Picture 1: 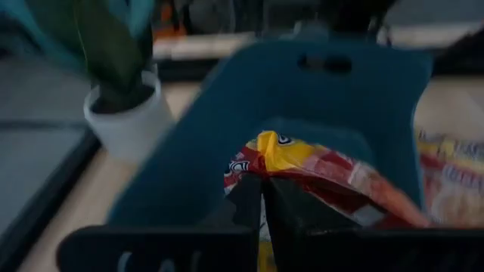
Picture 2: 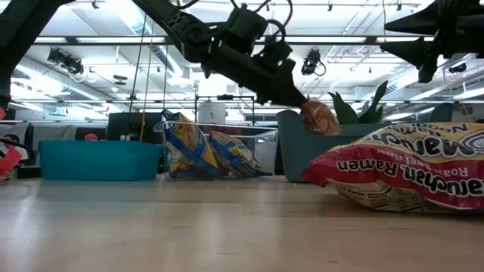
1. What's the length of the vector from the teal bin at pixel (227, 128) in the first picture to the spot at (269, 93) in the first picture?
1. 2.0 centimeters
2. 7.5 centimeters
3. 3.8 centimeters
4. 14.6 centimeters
2
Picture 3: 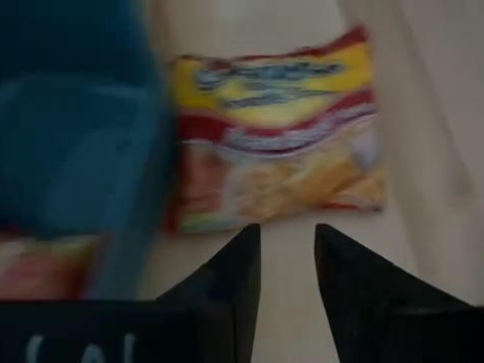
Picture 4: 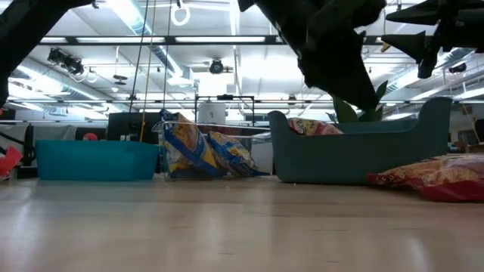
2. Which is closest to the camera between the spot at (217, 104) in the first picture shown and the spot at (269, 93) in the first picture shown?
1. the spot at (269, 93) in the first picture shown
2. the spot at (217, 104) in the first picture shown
2
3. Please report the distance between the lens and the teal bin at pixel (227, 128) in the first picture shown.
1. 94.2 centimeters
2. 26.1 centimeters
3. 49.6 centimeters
2
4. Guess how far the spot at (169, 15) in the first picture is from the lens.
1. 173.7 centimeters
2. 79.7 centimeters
1
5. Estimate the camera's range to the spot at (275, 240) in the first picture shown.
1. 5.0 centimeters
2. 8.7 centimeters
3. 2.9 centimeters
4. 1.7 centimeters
2
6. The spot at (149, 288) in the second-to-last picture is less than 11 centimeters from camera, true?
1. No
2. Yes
1
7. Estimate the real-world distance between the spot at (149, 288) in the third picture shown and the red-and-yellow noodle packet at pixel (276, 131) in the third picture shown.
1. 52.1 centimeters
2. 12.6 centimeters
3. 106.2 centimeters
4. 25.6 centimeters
2
